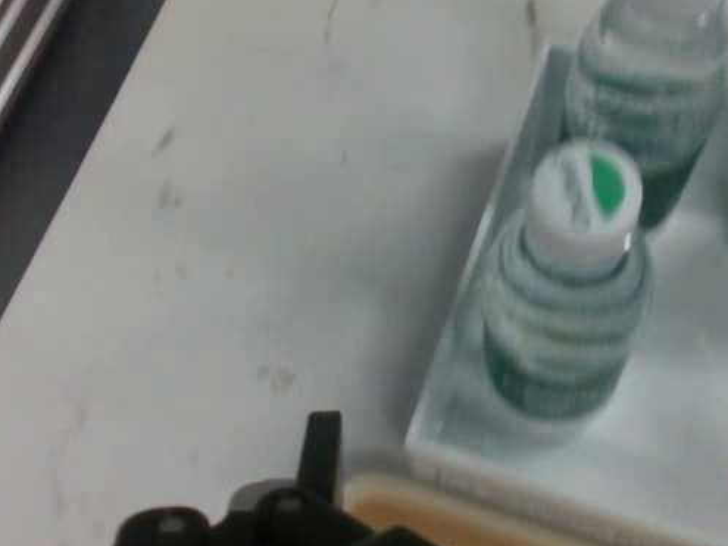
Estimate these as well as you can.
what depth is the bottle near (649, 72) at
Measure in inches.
approximately 12.6 in
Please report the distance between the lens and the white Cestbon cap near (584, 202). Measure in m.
approximately 0.255 m
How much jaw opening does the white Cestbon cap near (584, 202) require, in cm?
approximately 3.0 cm
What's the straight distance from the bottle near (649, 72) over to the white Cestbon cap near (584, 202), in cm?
approximately 9.0 cm
